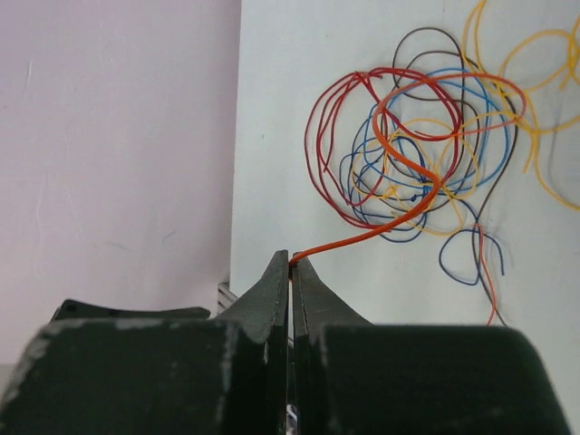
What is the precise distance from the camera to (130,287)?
686 millimetres

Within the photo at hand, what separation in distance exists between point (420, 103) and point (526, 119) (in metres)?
0.10

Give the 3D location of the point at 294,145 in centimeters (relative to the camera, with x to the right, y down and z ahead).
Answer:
(0.0, -11.5, 54.7)

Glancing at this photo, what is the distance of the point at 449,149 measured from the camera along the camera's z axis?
0.34 meters

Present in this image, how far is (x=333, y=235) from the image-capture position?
0.49 meters

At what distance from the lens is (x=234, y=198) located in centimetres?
72.6

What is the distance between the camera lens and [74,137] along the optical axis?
584mm

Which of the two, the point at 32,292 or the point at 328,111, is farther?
the point at 32,292

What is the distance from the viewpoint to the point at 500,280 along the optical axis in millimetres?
311

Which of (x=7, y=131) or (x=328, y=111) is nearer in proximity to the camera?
(x=328, y=111)

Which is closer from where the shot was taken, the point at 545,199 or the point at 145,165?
the point at 545,199

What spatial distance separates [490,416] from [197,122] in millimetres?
730

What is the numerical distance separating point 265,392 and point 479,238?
31.9cm

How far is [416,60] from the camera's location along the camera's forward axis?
1.201 ft

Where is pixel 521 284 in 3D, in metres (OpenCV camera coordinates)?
(0.193, 0.054, 0.297)

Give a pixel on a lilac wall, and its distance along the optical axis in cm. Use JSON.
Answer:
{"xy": [118, 136], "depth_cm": 62.2}

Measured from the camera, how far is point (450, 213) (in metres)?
0.34

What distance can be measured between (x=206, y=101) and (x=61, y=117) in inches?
9.89
